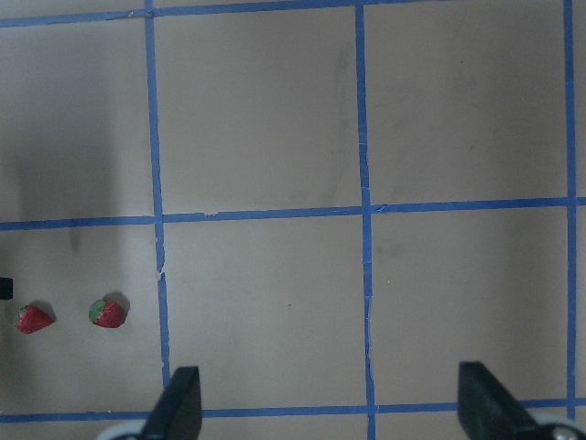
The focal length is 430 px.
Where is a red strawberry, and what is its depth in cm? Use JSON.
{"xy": [31, 318], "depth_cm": 48.3}
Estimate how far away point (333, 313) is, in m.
0.497
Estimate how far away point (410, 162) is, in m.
0.487
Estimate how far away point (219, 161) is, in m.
0.491
